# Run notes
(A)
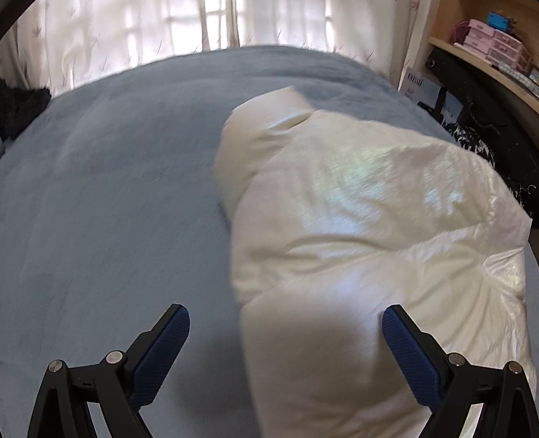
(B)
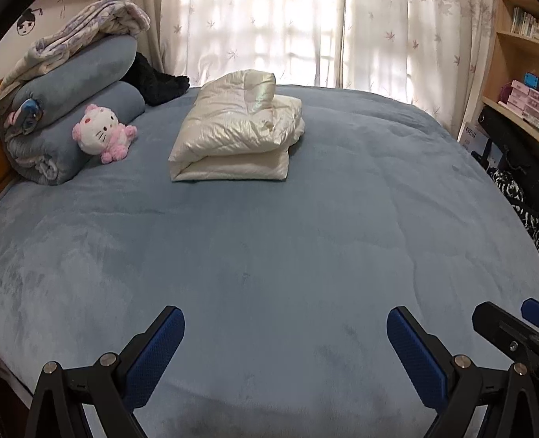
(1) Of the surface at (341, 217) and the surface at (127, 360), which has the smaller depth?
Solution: surface at (127, 360)
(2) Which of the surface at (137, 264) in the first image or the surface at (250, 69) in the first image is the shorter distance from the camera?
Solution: surface at (137, 264) in the first image
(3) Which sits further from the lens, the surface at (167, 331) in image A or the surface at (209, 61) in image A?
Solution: surface at (209, 61) in image A
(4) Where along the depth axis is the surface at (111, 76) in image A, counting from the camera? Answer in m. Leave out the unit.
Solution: 0.69
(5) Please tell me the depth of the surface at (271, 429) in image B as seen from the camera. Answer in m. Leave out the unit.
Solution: 0.19
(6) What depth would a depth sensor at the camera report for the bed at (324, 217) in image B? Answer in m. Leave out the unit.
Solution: 0.43
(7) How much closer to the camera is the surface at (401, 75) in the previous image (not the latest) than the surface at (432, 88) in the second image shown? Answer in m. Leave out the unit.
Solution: 0.17
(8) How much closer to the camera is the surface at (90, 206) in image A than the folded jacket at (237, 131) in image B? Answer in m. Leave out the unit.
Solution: 0.18
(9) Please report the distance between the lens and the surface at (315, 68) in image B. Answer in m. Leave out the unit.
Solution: 1.24
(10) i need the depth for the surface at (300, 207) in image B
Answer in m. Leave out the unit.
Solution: 0.45
